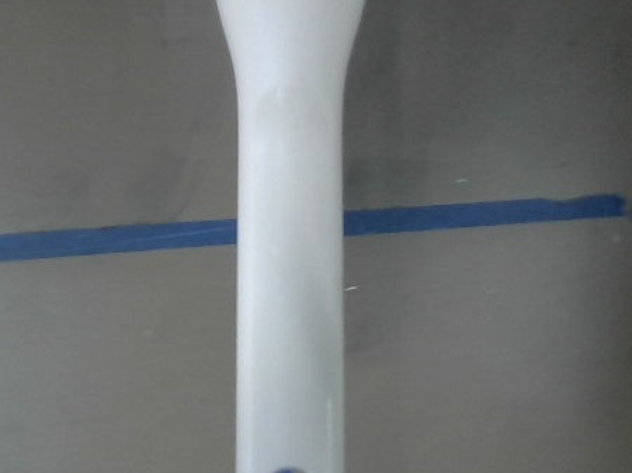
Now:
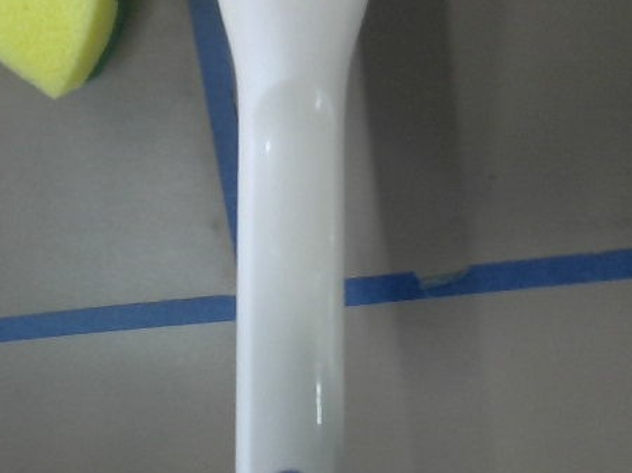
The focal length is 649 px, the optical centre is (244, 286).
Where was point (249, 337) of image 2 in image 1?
moved
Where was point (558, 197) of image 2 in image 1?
out of view
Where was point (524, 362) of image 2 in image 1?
out of view
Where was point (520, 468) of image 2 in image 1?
out of view
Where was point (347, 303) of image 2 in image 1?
out of view
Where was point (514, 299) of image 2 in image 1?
out of view
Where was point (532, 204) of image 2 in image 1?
out of view
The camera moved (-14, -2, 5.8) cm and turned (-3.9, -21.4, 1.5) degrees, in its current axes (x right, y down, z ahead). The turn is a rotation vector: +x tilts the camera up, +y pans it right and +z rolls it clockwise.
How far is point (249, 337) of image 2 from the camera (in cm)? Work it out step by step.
Match in image 1: it moved, so can't triangulate
Estimated depth ≈ 14.1 cm
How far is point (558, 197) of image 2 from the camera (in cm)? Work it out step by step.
Match in image 1: out of view, so can't triangulate
Estimated depth ≈ 19.9 cm
